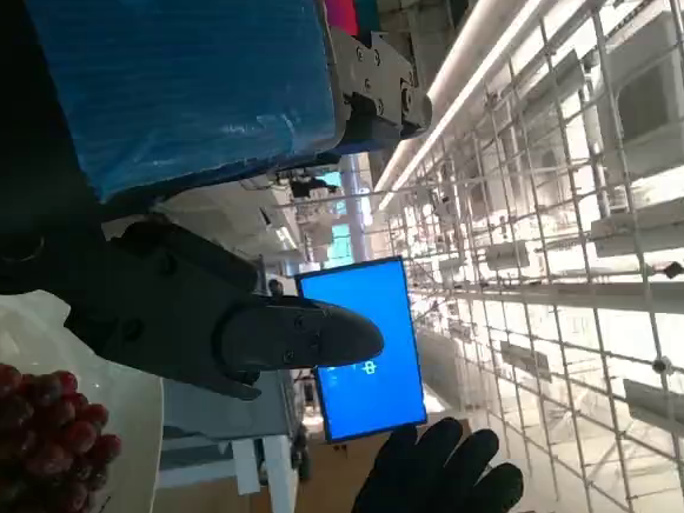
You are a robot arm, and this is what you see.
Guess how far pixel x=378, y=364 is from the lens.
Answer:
166.6 centimetres
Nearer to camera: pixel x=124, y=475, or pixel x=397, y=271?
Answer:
pixel x=124, y=475
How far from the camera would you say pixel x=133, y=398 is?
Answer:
41.2 centimetres
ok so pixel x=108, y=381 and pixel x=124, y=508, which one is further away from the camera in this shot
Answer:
pixel x=108, y=381
